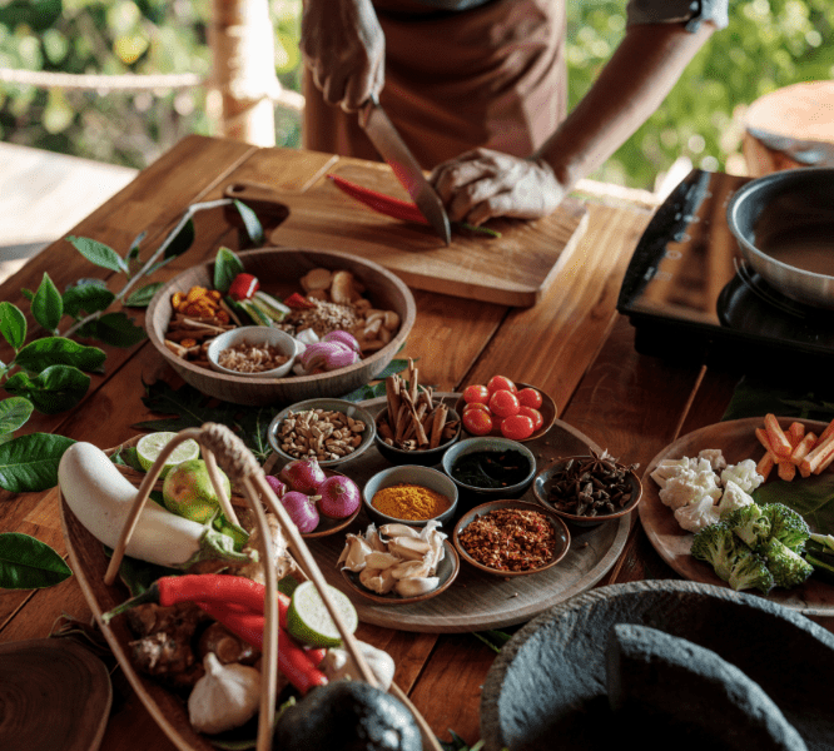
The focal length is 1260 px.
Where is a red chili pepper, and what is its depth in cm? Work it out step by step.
Pixel: (286, 645)
Edges: (200, 602), (326, 682)
Size in the image = sqrt((326 - 200)**2 + (682 - 602)**2) = 149 px
True size ~ 10.3 cm
Distance = focal length * true size / size in the image = 1260 * 10.3 / 149 = 87.1 cm
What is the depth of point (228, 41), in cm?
188.6
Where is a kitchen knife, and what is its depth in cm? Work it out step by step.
Pixel: (405, 165)
Edges: (365, 104), (451, 240)
Size in the image = sqrt((451 - 365)**2 + (240 - 104)**2) = 161 px
True size ~ 17.8 cm
Distance = focal length * true size / size in the image = 1260 * 17.8 / 161 = 139.3 cm
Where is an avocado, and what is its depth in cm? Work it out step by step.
Pixel: (347, 721)
Edges: (278, 721), (416, 722)
Size in the image = sqrt((416 - 278)**2 + (722 - 721)**2) = 138 px
True size ~ 8.8 cm
Distance = focal length * true size / size in the image = 1260 * 8.8 / 138 = 80.3 cm
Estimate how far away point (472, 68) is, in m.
1.70
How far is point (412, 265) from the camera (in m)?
1.37
